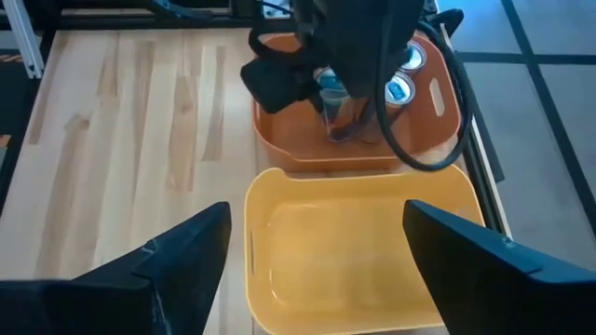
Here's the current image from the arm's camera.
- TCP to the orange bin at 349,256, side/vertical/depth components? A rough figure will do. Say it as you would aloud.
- Right by sixty-six millimetres, down by two hundred nineteen millimetres, forward by two hundred sixty-eight millimetres.
